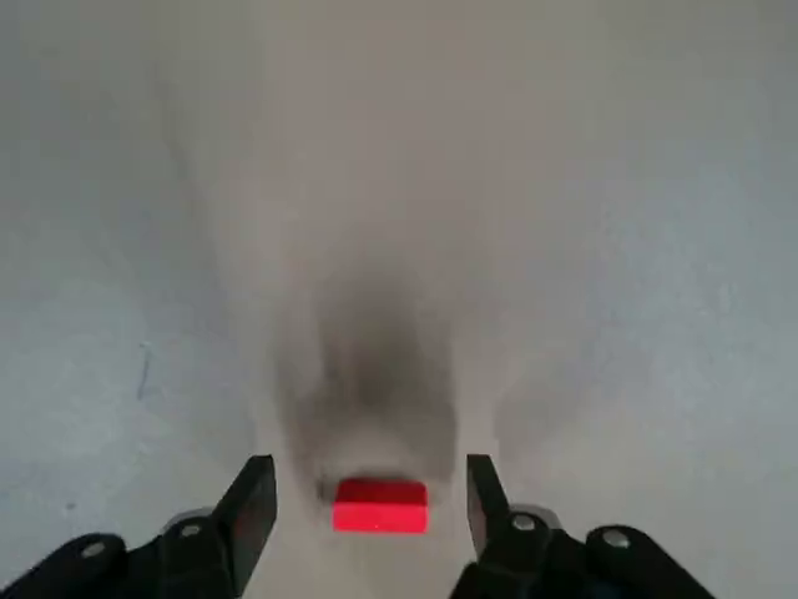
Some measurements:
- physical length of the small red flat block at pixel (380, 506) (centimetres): 3
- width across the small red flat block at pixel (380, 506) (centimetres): 2
